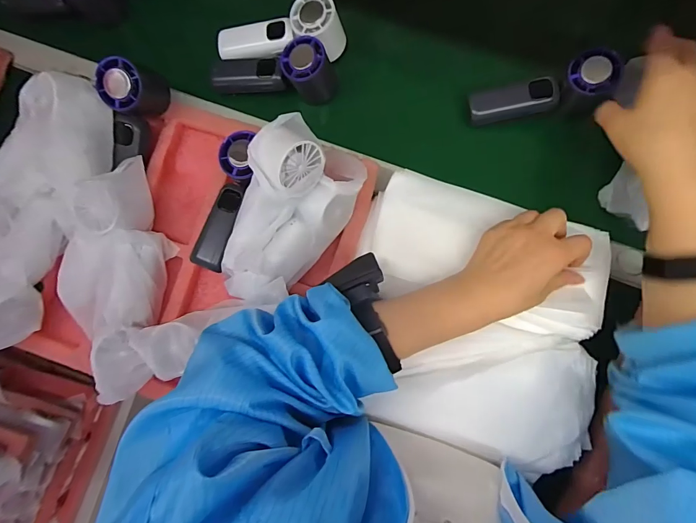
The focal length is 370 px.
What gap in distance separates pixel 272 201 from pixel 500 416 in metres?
0.31

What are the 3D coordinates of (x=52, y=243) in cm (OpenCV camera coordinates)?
(-33.0, -2.0, 41.0)

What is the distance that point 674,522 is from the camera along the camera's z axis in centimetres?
23.2

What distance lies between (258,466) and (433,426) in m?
0.19

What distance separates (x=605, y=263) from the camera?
38.6cm

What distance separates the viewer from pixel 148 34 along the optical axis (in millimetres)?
559

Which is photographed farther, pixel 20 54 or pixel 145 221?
pixel 20 54

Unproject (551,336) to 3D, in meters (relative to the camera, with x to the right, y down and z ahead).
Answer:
(0.207, 0.076, 0.373)

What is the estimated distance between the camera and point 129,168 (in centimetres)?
39.4

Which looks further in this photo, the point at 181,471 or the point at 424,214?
the point at 424,214

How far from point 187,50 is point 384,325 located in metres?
0.61

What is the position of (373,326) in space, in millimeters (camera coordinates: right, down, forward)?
(22, 58, 323)

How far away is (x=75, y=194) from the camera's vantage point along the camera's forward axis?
376mm

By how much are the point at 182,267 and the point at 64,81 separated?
0.22m

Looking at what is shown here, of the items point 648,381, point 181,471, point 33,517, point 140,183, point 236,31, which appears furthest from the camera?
point 33,517

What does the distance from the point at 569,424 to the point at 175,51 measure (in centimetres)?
75.3

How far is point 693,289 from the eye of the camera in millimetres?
301

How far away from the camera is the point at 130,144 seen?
428 millimetres

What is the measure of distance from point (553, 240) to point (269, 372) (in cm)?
27.4

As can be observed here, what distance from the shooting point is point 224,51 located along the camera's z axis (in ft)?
1.52

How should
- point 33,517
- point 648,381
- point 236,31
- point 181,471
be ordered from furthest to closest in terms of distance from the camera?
point 33,517
point 236,31
point 648,381
point 181,471

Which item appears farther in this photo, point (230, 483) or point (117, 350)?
point (117, 350)

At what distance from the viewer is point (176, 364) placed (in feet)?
1.24
